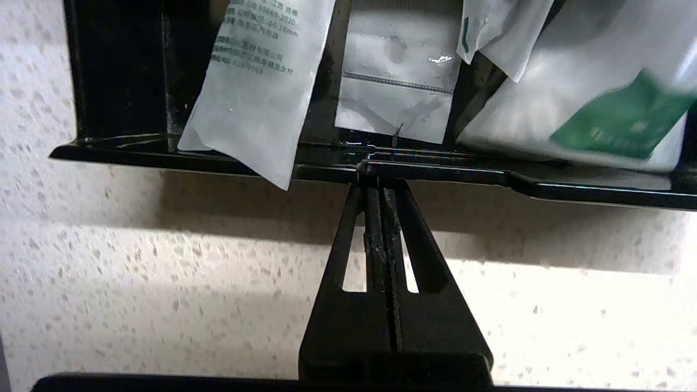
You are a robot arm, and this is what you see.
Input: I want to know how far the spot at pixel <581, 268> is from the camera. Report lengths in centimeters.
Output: 15.1 cm
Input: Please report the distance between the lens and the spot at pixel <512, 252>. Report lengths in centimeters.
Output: 15.2 cm
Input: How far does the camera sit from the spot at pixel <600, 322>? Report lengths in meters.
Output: 0.155 m
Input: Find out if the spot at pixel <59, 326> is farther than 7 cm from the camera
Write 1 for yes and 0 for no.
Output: 1
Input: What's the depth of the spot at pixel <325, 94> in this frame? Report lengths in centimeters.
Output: 14.0 cm
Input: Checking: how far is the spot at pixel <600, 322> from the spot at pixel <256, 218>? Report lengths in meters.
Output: 0.159 m
